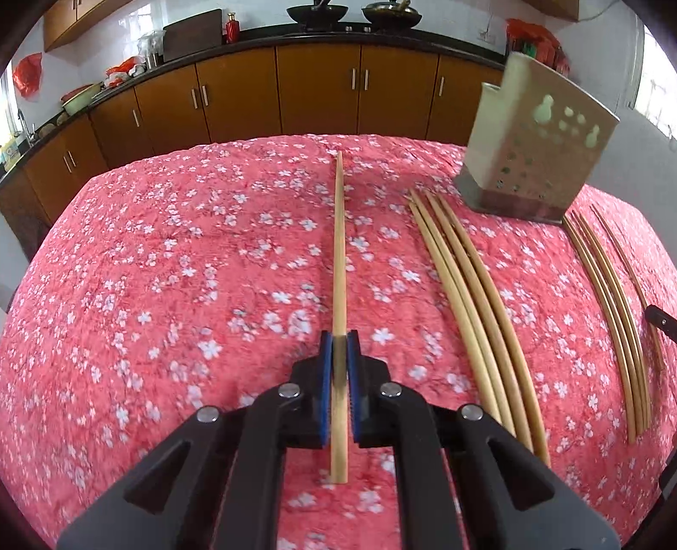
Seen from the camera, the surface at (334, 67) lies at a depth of 876 mm.
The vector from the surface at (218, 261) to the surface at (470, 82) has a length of 1410 mm.
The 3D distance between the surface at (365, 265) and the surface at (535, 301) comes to 121 mm.
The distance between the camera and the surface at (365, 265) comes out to 156 mm.
